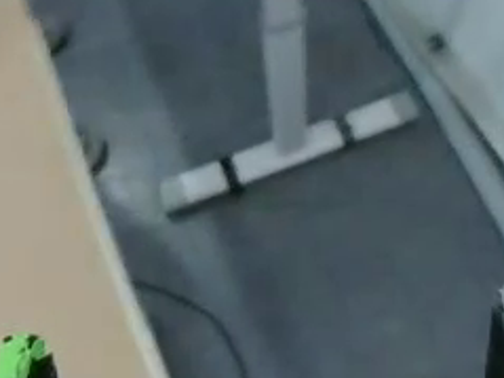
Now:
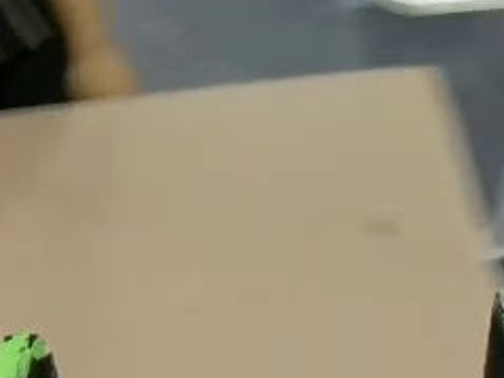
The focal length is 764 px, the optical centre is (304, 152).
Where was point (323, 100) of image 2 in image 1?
out of view
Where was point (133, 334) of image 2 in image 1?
out of view
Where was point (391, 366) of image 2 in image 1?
out of view
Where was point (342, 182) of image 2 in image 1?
out of view
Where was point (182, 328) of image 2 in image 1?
out of view
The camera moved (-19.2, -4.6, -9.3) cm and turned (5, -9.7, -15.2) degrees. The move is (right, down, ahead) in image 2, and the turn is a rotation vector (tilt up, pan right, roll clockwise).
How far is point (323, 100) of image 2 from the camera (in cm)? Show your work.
Same point in image 1: out of view, so can't triangulate
Depth ~ 62.7 cm
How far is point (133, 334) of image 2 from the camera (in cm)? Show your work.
Same point in image 1: out of view, so can't triangulate
Depth ~ 53.1 cm
